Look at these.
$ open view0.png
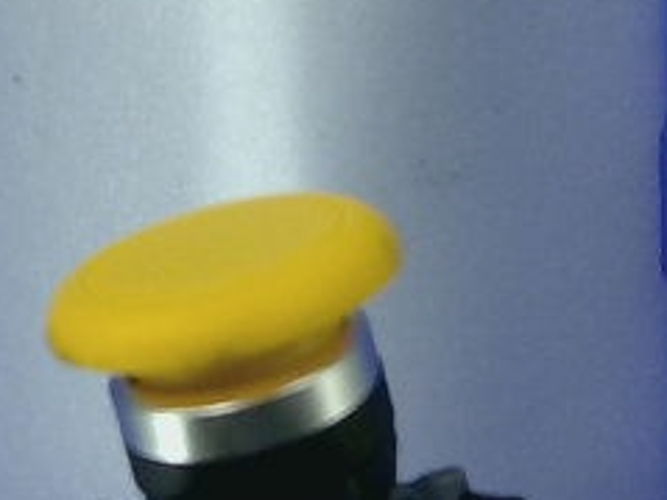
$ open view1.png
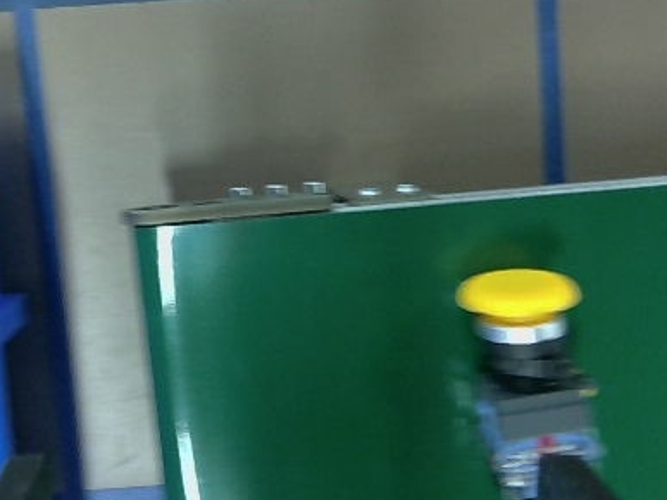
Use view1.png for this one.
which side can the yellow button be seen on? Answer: Right
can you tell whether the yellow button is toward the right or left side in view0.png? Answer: Left
